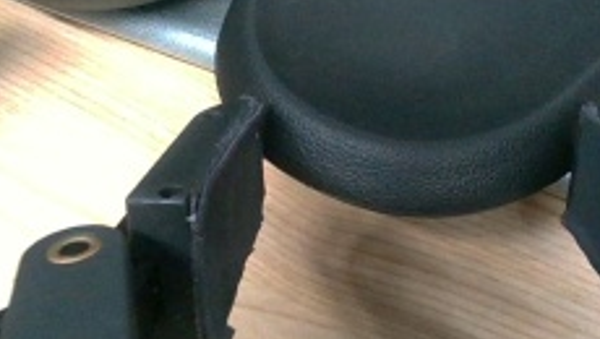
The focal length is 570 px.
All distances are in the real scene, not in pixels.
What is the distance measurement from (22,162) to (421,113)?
0.10 metres

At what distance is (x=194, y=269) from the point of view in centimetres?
7.2

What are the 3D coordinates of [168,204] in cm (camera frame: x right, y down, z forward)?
(-1.5, 0.4, 6.9)

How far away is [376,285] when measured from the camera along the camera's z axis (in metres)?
0.12

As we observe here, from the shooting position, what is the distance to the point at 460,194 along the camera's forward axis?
3.44 inches

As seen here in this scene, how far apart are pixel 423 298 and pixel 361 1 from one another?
6.5 centimetres

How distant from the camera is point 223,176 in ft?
0.25

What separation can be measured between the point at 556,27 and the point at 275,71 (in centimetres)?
5.4

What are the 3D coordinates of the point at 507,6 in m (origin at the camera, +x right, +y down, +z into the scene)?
(0.043, -0.033, 0.110)

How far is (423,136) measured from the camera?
0.09 metres

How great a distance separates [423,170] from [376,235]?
4.4 centimetres

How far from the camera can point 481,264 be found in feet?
0.41

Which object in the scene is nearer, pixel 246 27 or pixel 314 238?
pixel 246 27

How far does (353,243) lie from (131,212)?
69 mm

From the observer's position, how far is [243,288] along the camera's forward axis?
0.420ft

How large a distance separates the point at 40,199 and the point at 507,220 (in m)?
0.11

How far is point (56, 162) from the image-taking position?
0.15m

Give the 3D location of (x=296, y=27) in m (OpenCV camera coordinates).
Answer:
(-0.001, -0.029, 0.113)

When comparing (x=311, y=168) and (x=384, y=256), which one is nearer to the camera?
(x=311, y=168)

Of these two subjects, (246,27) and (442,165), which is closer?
(442,165)

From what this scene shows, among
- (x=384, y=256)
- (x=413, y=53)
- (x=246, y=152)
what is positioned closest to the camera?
(x=246, y=152)

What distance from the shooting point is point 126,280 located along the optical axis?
0.206 feet

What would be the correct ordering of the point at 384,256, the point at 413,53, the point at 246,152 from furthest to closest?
the point at 384,256 → the point at 413,53 → the point at 246,152
